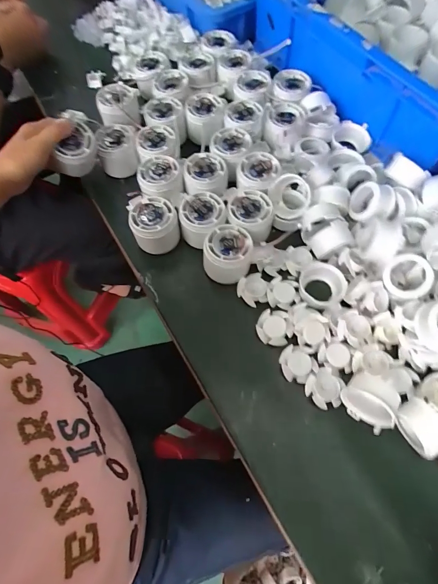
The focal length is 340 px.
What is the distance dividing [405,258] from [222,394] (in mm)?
266

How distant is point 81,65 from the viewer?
60.3 cm

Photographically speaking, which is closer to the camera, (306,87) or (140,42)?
(306,87)

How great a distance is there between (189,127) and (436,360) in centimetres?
44.1

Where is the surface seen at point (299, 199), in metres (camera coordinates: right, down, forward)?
(0.111, -0.128, 0.469)

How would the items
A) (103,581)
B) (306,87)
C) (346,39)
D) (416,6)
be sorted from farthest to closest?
(416,6)
(306,87)
(346,39)
(103,581)

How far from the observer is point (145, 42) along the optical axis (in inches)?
23.52

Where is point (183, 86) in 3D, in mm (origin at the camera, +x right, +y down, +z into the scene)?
(-53, -312, 512)

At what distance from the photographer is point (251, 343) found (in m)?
0.42

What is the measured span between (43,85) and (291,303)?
1.887 ft

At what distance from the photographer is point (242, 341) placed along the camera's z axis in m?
0.43

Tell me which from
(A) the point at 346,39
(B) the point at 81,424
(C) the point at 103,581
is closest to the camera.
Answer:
(C) the point at 103,581

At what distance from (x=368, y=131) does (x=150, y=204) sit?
33.8 centimetres

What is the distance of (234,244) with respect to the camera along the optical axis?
398 mm

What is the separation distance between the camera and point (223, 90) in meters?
0.53

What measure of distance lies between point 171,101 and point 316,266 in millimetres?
320

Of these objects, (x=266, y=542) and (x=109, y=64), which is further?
(x=109, y=64)

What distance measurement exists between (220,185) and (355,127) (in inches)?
9.19

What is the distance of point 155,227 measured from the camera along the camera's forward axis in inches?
15.91

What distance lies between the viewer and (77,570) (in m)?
0.19

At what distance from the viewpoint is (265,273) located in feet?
1.40

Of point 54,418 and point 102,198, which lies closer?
point 54,418

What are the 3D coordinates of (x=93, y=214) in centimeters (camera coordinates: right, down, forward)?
(-24.7, -15.2, 66.2)
